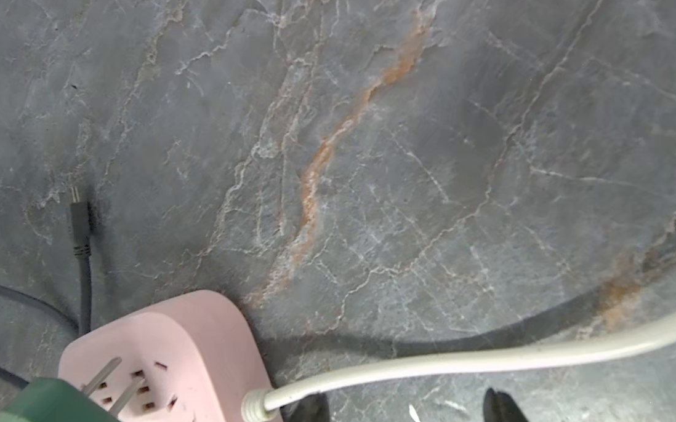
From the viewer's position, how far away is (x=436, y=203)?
0.142 meters

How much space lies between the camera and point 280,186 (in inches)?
6.90

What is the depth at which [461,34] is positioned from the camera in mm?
128

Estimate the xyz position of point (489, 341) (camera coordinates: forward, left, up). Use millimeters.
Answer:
(140, -53, -42)

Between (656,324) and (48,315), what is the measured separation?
300 mm

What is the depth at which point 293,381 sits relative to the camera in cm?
18.8

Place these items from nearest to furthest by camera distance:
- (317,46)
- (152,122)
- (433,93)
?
(433,93), (317,46), (152,122)

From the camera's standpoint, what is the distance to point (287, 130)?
16.9cm

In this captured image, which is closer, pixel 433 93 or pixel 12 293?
pixel 433 93

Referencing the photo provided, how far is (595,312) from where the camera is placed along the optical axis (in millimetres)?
120

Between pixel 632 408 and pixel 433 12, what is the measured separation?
0.440 feet

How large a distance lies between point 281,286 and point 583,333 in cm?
11.8

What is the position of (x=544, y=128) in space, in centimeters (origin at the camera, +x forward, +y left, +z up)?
(11.9, -6.5, 2.4)

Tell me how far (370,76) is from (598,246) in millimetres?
93

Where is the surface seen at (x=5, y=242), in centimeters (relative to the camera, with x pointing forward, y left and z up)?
(28.4, 19.3, -1.6)

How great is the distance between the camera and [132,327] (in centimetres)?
18.5

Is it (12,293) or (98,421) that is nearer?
(98,421)

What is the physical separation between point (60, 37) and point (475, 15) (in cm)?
21.3

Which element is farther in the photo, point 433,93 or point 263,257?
point 263,257

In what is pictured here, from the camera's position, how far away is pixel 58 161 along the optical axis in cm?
24.7

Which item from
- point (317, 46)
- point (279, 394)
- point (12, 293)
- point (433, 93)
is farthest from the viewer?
point (12, 293)

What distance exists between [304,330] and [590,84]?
138 millimetres

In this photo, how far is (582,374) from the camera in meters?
0.126
